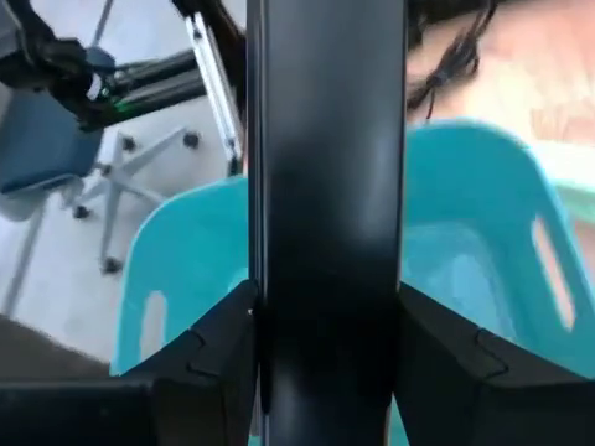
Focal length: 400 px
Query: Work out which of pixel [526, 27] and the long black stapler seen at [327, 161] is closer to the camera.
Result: The long black stapler seen at [327, 161].
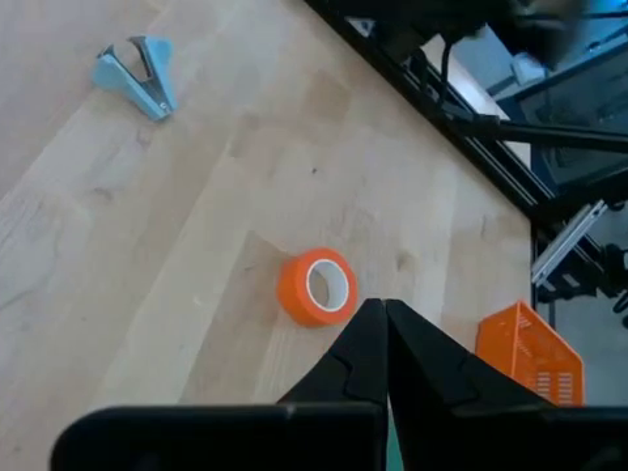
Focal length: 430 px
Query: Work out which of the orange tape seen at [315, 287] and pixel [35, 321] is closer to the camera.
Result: Pixel [35, 321].
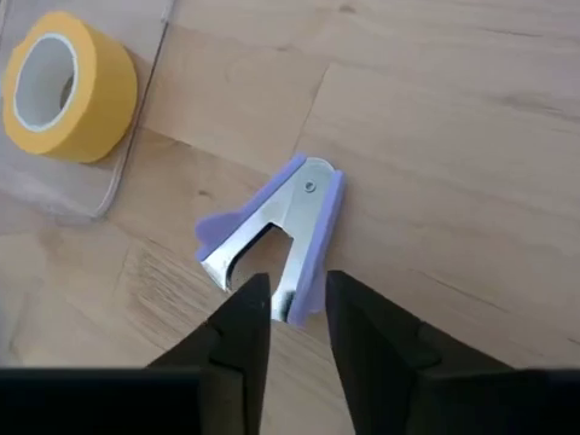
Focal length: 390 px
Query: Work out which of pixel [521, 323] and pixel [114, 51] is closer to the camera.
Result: Pixel [521, 323].
